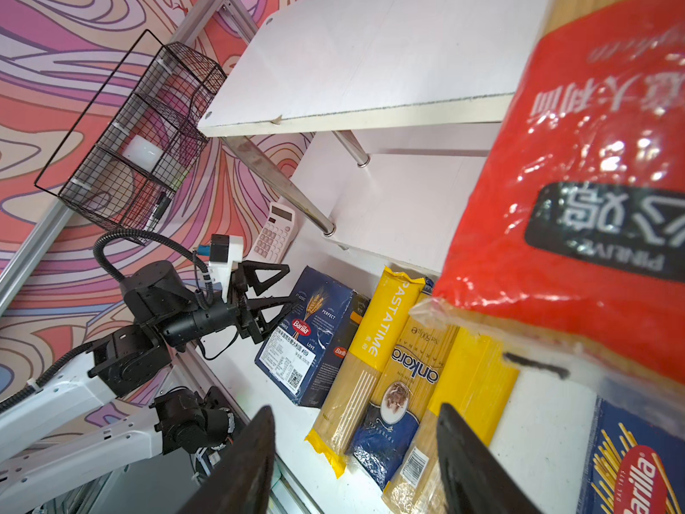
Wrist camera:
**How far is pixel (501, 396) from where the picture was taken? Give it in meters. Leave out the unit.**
0.363

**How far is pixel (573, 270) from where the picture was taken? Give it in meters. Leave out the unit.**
0.073

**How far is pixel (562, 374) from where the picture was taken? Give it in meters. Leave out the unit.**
0.085

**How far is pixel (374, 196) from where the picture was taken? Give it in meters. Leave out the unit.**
0.554

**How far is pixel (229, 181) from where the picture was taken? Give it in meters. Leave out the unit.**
0.803

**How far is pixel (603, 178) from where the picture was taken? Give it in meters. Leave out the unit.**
0.074

